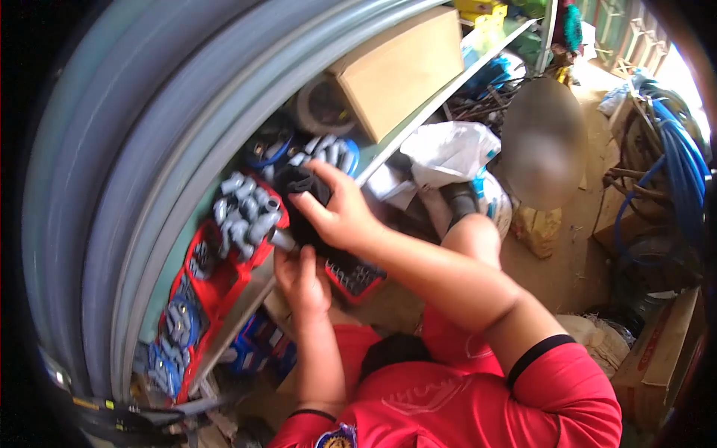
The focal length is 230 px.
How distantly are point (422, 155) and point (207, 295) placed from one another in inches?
32.55

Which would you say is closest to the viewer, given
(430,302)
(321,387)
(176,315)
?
(430,302)

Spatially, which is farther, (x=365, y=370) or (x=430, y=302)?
(x=365, y=370)

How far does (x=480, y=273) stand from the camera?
11.18 inches

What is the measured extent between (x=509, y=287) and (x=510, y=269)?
37.65 inches

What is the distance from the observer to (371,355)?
49.1cm

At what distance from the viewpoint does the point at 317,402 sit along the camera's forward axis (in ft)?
1.077

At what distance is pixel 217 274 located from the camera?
61.4cm

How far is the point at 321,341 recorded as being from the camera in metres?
0.339

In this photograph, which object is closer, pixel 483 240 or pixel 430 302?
pixel 430 302

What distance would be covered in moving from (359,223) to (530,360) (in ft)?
0.931

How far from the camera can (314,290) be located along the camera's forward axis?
1.031ft

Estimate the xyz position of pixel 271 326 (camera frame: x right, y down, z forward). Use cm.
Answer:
(-44.1, 42.7, 88.6)

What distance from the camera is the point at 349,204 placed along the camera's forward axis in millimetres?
273

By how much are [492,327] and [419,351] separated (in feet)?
0.913

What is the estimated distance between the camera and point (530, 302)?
0.850 feet

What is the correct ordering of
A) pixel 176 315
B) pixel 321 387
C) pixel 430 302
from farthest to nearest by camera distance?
pixel 176 315
pixel 321 387
pixel 430 302

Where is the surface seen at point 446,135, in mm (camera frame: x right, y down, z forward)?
(271, -338, 741)

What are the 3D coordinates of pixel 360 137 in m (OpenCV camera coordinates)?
(-0.027, -0.247, 0.580)

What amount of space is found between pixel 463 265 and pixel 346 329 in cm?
54.4

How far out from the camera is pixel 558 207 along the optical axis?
92.2 centimetres

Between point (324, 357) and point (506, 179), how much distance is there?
1.113 metres

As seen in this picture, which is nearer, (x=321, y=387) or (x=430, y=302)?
(x=430, y=302)
